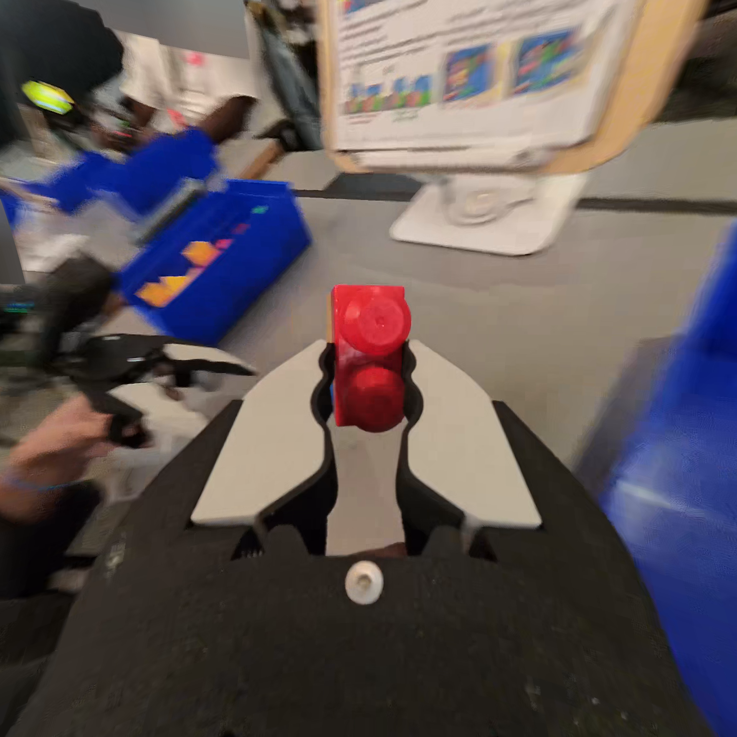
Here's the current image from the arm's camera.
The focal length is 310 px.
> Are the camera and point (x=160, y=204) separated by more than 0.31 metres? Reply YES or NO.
YES
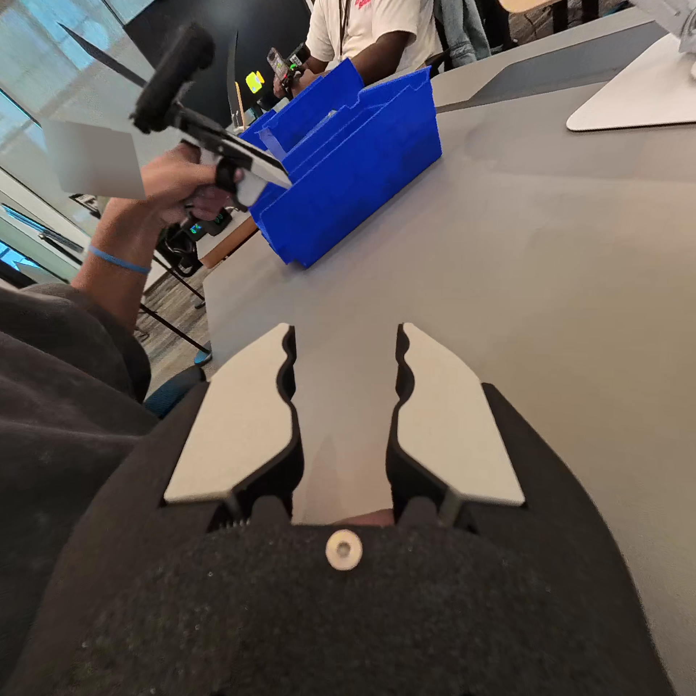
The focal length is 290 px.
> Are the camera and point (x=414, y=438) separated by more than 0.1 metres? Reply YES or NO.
NO
